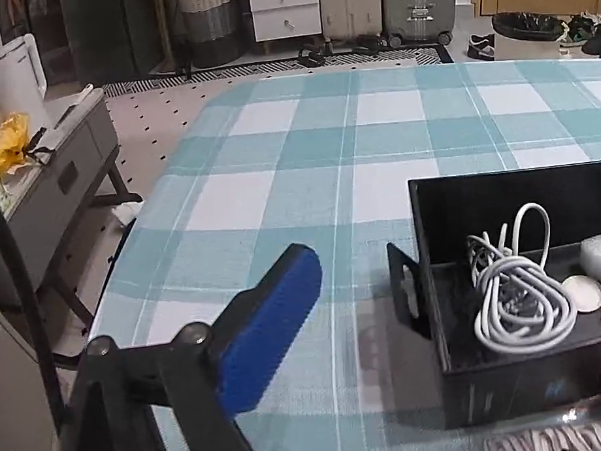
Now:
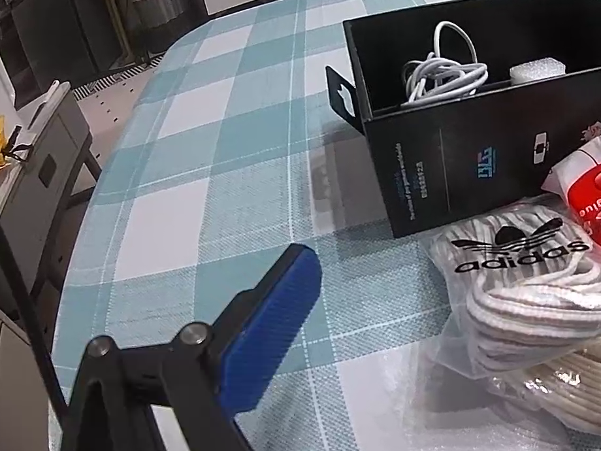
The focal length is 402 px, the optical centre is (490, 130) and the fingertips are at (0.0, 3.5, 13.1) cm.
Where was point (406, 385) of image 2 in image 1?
out of view
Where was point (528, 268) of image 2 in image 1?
out of view
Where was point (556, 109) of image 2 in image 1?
out of view
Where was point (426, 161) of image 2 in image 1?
[495, 391]
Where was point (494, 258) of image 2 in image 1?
out of view
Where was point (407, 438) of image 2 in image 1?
out of view
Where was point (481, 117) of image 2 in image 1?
[564, 361]
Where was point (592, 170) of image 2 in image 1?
out of view
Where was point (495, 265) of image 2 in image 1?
out of view
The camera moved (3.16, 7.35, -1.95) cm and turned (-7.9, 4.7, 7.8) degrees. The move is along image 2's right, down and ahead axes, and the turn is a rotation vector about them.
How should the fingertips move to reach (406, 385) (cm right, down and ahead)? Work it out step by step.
In image 1: out of view, so can't triangulate
Depth ~ 13.4 cm
Right of the camera ~ -3.3 cm
Down from the camera ~ 10.2 cm
From the fingertips = (right, down, depth) - fingertips = (-3.3, 10.2, 13.4) - (0.0, 3.5, 13.1) = (-3.3, 6.7, 0.3) cm
Between the fingers? no
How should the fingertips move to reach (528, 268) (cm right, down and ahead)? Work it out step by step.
In image 1: out of view, so can't triangulate
Depth ~ 12.5 cm
Right of the camera ~ 1.2 cm
Down from the camera ~ 4.5 cm
From the fingertips = (right, down, depth) - fingertips = (1.2, 4.5, 12.5) - (0.0, 3.5, 13.1) = (1.2, 1.0, -0.6) cm
Between the fingers? yes
